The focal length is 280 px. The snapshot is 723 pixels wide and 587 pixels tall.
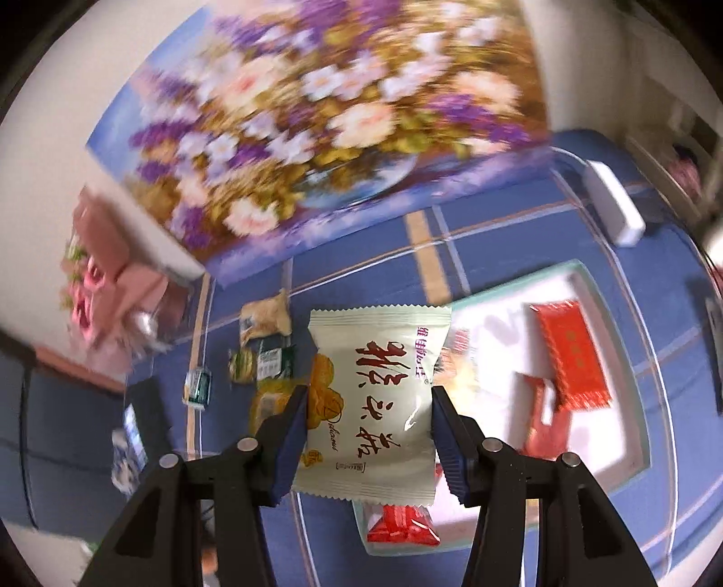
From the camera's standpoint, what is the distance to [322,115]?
0.818ft

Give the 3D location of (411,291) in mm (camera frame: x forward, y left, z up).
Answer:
(322, -53, 31)

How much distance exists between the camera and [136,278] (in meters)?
0.332

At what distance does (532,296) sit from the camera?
257 millimetres

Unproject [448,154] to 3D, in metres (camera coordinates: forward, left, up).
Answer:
(0.292, -0.103, 0.203)

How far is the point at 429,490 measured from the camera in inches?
3.73

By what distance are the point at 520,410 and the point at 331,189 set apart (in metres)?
0.337

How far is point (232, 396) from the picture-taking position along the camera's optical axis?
1.223ft

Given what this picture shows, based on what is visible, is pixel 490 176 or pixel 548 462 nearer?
pixel 548 462

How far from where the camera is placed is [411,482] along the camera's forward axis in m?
0.096

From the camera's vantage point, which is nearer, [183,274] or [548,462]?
[548,462]

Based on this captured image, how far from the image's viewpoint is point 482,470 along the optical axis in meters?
0.066

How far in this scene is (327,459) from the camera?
102 mm

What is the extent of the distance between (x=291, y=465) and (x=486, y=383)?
220mm

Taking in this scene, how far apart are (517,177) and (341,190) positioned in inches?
9.64

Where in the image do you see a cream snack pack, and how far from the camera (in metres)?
(371,398), 0.103 metres

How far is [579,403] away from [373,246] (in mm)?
310
